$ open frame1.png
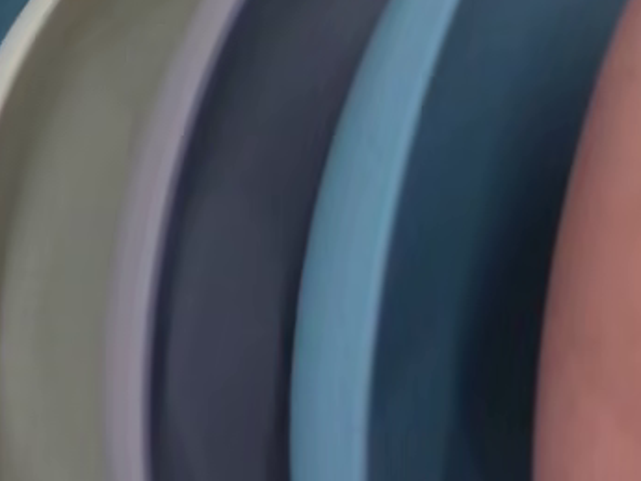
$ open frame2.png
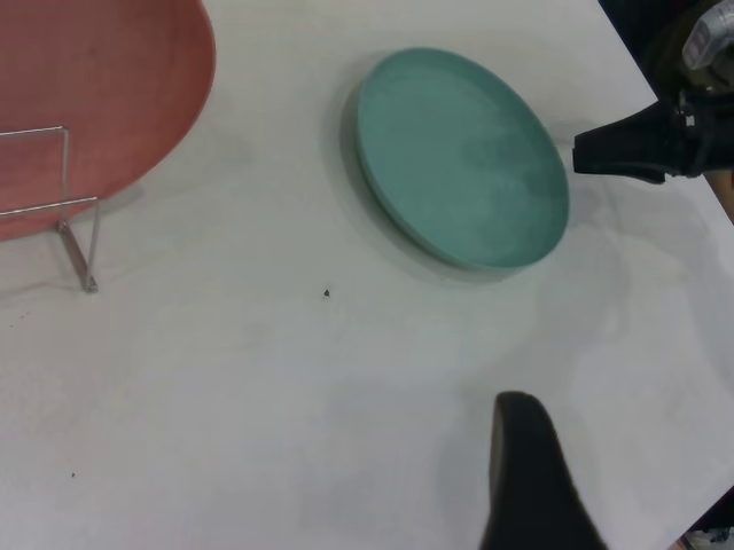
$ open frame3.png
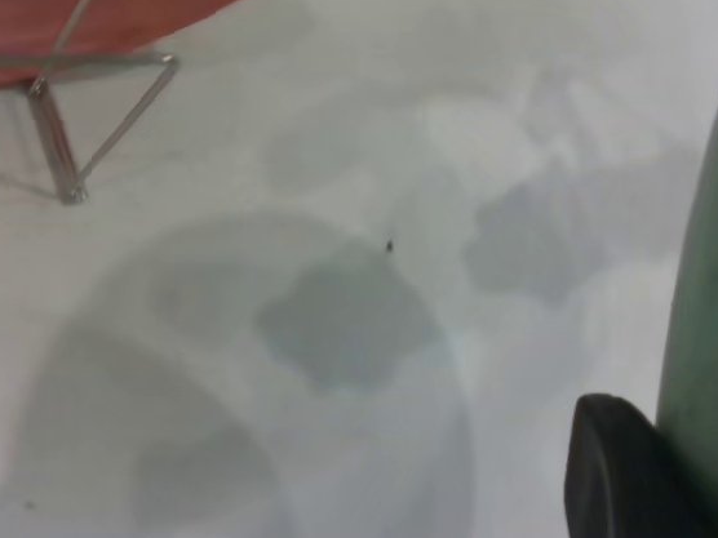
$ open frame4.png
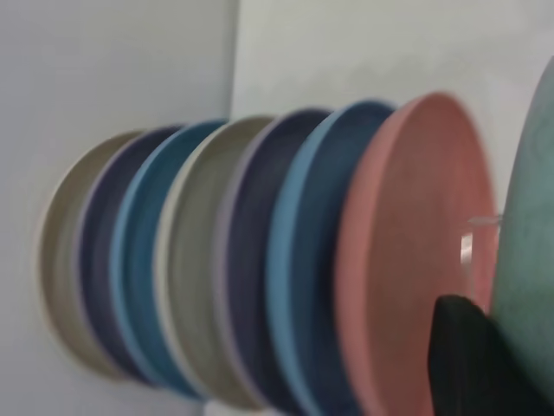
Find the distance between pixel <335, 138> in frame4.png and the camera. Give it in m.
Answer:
0.27 meters
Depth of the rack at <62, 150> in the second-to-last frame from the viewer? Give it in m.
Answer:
0.27 meters
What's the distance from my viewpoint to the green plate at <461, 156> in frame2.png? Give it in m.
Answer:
0.56 meters
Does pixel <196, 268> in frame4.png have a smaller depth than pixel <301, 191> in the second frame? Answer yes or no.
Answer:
Yes
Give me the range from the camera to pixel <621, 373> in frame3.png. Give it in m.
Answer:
0.43 meters
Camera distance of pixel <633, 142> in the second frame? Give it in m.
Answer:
0.50 meters
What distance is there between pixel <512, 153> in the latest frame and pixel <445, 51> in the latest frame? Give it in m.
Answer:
0.10 meters
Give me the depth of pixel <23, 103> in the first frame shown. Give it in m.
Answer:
0.20 meters
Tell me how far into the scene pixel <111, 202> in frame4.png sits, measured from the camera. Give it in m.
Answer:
0.34 meters
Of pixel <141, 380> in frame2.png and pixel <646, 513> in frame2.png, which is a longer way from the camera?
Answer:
Pixel <646, 513> in frame2.png
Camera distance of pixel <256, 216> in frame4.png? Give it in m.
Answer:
0.28 meters
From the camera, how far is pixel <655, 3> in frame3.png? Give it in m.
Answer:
0.57 meters
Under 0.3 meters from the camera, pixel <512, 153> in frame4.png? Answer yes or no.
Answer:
No
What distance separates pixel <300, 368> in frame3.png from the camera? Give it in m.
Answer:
0.31 meters
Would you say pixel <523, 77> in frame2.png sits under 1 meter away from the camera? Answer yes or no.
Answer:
Yes
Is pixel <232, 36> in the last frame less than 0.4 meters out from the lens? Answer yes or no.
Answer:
No
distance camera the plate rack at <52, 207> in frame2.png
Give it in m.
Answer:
0.35 meters
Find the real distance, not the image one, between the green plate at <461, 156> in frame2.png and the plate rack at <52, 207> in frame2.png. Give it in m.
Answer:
0.31 meters
